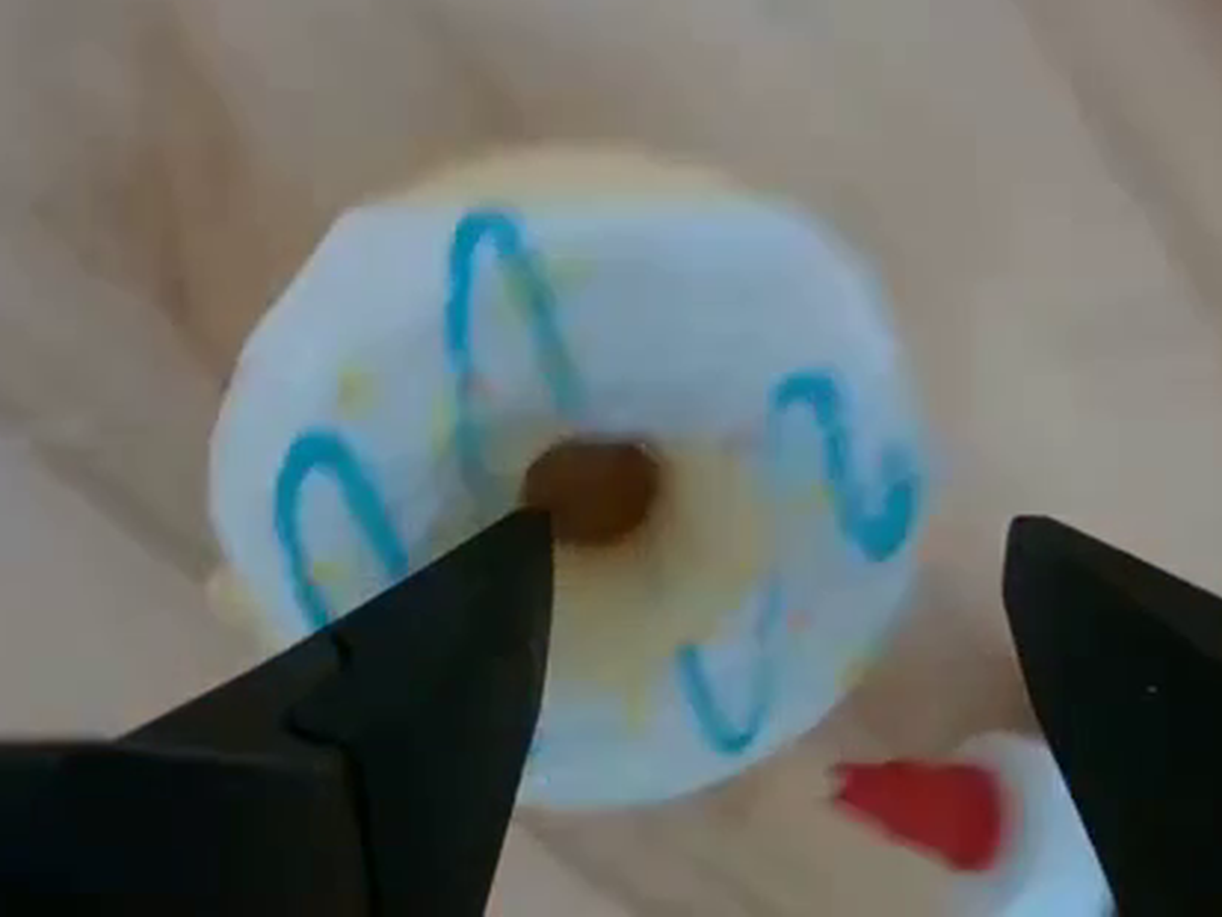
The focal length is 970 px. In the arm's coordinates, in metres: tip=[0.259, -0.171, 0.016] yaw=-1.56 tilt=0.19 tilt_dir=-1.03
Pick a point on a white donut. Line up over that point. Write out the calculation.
White donut: at (575, 578)
Going straight down, the gripper lands at: (731, 458)
Offset right in the image ≈ -0.023 m
Offset up in the image ≈ -0.007 m
Image right, in the arm's axes = (cos(yaw), sin(yaw)) = (cos(-1.56), sin(-1.56)) = (0.011, -1.000)
Image up, in the arm's axes = (-sin(yaw), cos(yaw)) = (1.000, 0.011)
Move = offset right · image right + offset up · image up = -0.023 · (0.011, -1.000) + (-0.007) · (1.000, 0.011) = (-0.007, 0.023) m
Target = tip + move = (0.259, -0.171) + (-0.007, 0.023) = (0.252, -0.148) m
Distance to move = √((-0.007)² + 0.023²) = 0.024 m
Lined up to begin with (within 0.02 m)? 0.024 ≥ 0.02, so no
